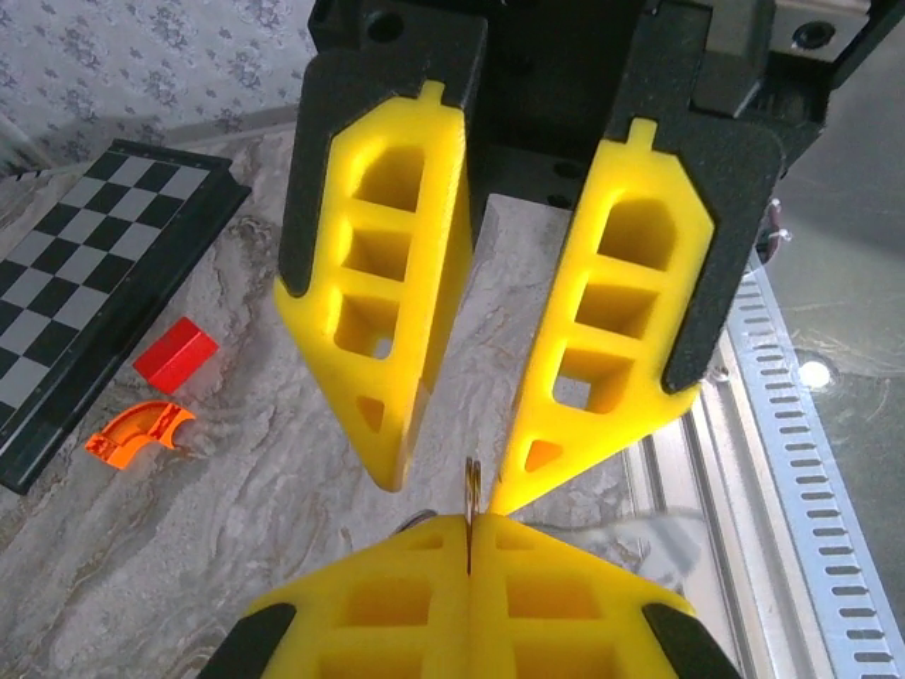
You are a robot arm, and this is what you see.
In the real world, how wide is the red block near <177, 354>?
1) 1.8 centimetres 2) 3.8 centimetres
2

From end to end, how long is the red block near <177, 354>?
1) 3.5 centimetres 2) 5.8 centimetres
2

